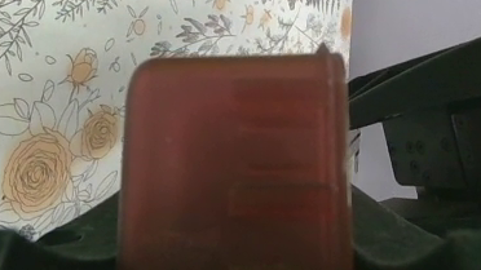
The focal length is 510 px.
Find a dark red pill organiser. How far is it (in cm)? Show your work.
Pixel: (234, 211)
Edges: (119, 219), (349, 219)
Size in the image = 349 - 119 = 230 px
Actual size ≈ 3.1 cm
Depth = focal length · actual size / size in the image = 510 · 3.1 / 230 = 6.9 cm
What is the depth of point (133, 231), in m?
0.068
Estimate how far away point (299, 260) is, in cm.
6.5
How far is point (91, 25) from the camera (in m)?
0.258
